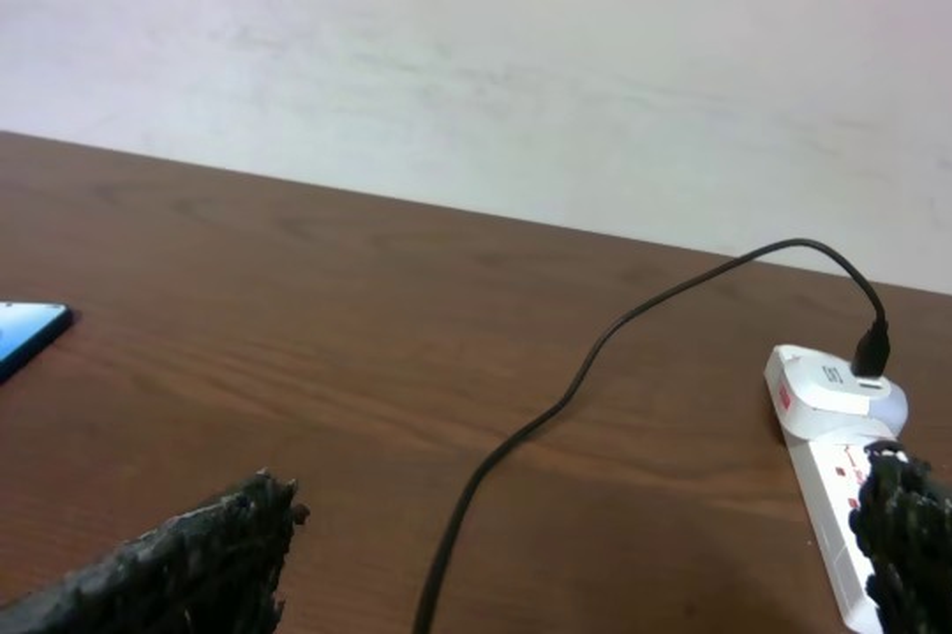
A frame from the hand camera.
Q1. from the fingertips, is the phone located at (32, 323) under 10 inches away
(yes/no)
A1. No

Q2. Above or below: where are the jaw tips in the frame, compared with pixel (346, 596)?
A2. Above

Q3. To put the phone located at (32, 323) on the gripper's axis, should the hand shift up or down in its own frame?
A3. Down

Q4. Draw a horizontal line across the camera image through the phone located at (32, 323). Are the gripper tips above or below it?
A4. Below

